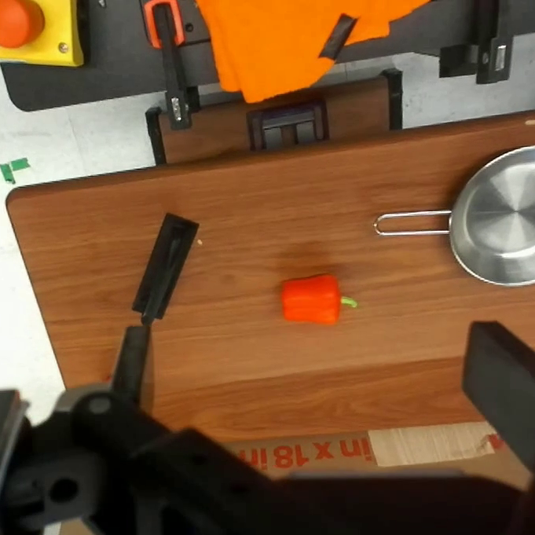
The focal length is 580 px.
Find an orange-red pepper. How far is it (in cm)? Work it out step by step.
Location: (311, 295)
Edges: (319, 275), (319, 323)
Apparent span = 323 − 275 = 48 px
Real span ≈ 4.7 cm
Distance from the camera = focal length × real span ÷ apparent span = 580 × 4.7 ÷ 48 = 56.8 cm
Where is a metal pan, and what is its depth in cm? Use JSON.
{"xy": [527, 214], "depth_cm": 54.2}
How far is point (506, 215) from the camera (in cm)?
54.4
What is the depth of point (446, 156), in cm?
52.9
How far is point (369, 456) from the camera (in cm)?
69.0
